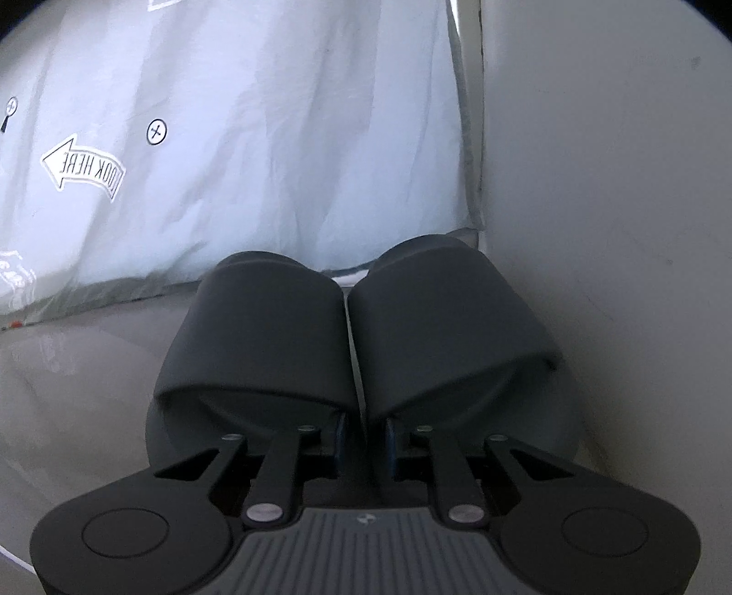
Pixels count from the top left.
Depth-wise, of the white printed sheet at (275,137) and the spot at pixel (161,467), the nearer is the spot at pixel (161,467).
The camera's distance to the plain wall at (618,183) comes out to 11.7 centimeters.
The depth at the spot at pixel (456,179) is 31.6 centimeters.
Looking through the camera, the spot at pixel (363,115) is about 27.6 centimeters away.
Between the spot at pixel (347,223) and the spot at pixel (286,110), the nearer to the camera turns out to be the spot at pixel (286,110).
The z-distance from the camera to the spot at pixel (539,97) is 16.0 centimeters.
